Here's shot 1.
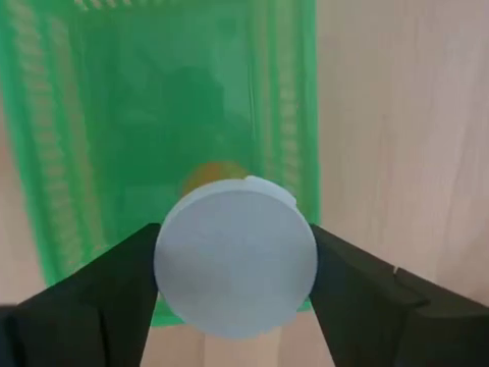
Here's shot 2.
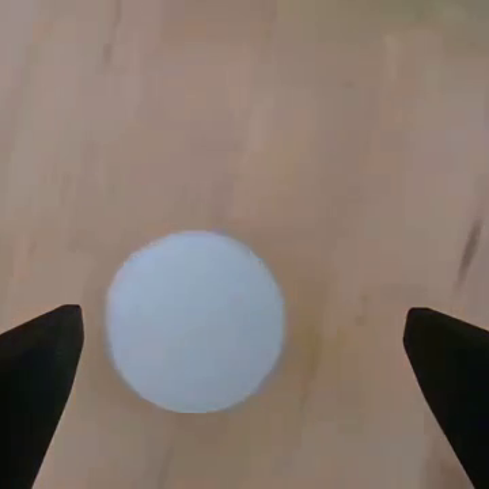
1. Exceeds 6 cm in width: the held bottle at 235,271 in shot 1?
no
